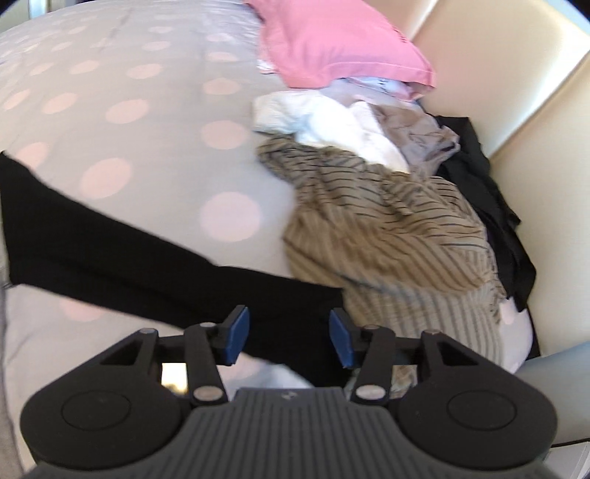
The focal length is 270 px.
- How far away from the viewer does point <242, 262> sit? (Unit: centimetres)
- I'd say 30.0 centimetres.
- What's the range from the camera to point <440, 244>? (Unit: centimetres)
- Maybe 25.7 centimetres.
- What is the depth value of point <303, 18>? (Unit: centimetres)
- The camera is 52.4 centimetres from point <303, 18>.
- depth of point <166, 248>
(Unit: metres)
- It's 0.276 metres away.
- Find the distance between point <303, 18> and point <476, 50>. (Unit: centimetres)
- Straight line: 45.0 centimetres.
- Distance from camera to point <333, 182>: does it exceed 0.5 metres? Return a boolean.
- false
